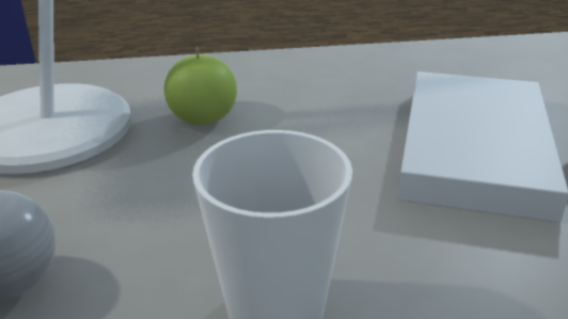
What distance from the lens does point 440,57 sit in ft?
2.27

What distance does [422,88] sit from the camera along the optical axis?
55.6 cm

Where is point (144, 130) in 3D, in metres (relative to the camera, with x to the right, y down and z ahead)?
(-0.131, -0.027, 0.545)

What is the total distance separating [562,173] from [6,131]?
0.46 metres

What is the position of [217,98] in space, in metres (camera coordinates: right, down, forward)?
(-0.060, -0.055, 0.520)

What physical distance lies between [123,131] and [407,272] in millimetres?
287

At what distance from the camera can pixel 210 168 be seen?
0.32 m

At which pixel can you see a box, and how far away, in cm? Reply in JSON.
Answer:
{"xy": [482, 147], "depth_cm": 46.0}

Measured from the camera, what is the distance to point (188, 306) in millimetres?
355

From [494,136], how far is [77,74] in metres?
0.46

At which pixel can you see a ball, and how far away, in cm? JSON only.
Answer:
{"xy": [1, 243], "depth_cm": 32.6}

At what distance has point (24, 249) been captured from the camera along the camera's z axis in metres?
0.33

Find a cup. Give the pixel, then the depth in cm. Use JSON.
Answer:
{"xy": [277, 246], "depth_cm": 27.7}

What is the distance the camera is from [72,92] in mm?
576

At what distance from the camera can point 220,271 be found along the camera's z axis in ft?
1.02

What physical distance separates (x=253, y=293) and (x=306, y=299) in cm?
2.9

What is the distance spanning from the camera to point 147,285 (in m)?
0.37
